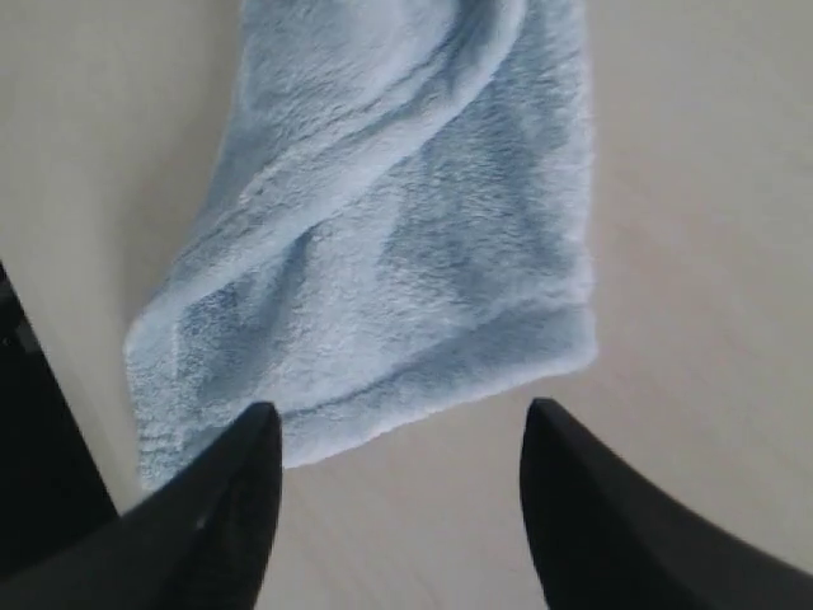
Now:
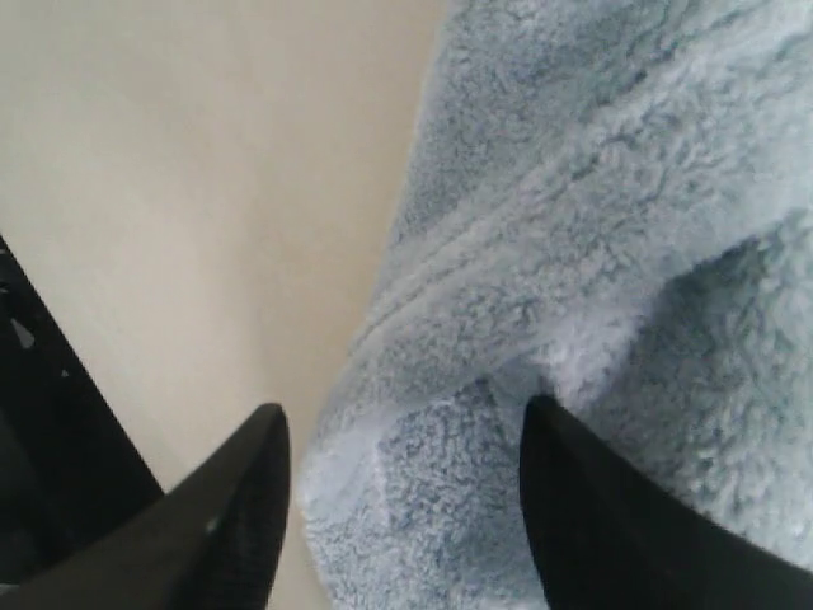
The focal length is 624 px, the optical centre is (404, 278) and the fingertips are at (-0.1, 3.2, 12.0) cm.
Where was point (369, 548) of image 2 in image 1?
[161, 384]
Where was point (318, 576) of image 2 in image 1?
[129, 397]
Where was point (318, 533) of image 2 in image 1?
[132, 371]
